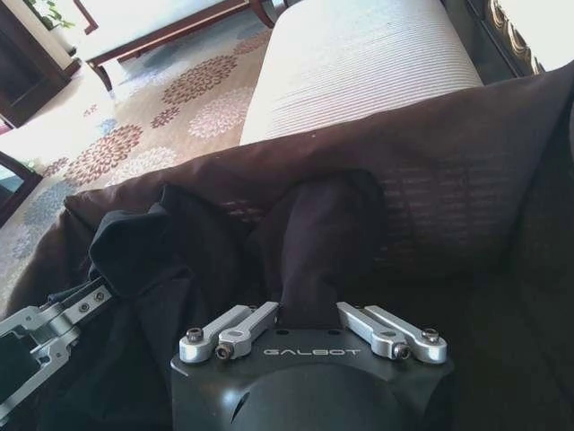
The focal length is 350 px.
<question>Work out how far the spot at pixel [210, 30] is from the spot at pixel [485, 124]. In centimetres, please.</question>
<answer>325.5</answer>
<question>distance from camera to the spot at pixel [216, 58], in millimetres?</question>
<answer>2492</answer>
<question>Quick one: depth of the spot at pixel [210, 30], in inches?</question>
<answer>117.3</answer>
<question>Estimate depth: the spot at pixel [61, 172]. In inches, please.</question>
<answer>87.2</answer>
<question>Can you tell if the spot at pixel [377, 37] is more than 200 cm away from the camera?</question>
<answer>No</answer>
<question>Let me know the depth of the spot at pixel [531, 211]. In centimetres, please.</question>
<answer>23.3</answer>
